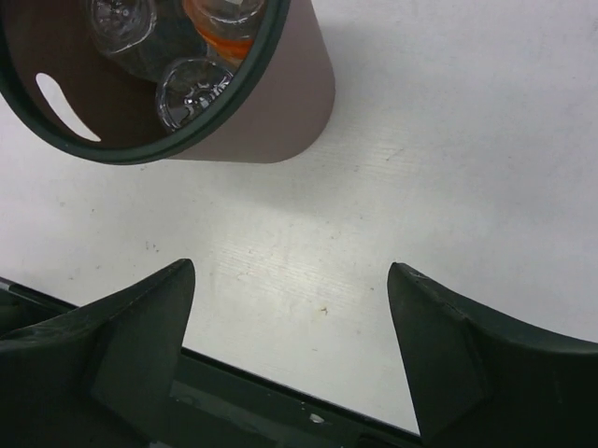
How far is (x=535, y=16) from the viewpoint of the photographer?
351 millimetres

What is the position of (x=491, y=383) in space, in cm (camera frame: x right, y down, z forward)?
(3.9, 3.2, 7.2)

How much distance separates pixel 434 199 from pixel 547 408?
349 millimetres

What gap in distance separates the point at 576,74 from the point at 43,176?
2.151 feet

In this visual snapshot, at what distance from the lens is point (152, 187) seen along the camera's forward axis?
0.474 metres

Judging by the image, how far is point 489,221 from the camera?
1.232ft

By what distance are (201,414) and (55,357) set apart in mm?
482

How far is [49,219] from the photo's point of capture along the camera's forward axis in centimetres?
52.2

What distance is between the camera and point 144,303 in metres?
0.100

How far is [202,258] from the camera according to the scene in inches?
18.27

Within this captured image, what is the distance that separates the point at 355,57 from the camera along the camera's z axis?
0.397 metres

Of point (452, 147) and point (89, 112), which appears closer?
point (89, 112)

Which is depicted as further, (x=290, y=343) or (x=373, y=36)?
(x=290, y=343)

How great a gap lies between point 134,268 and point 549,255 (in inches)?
19.25

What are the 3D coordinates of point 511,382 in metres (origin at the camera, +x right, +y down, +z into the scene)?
(0.039, 0.029, 0.066)

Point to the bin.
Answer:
[280,103]

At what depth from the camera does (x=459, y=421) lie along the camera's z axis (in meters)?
0.087
